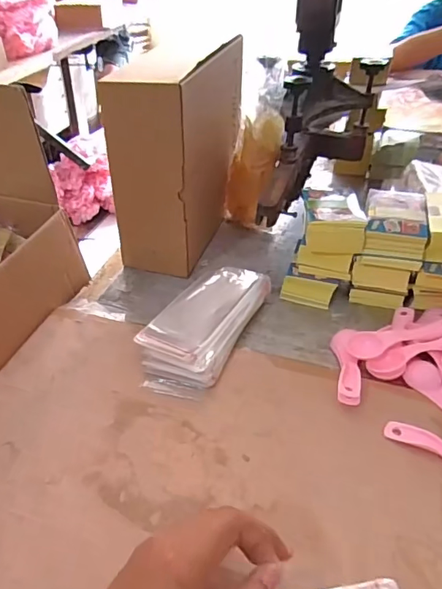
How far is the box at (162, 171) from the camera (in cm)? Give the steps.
Edge pixels: (174, 43), (167, 275)
Physical size ≈ 32.7 cm
Apparent size = √((174 - 167)² + (275 - 43)²) = 232 px
Focal length ≈ 470 px
Depth = focal length · physical size / apparent size = 470 · 32.7 / 232 = 66.2 cm
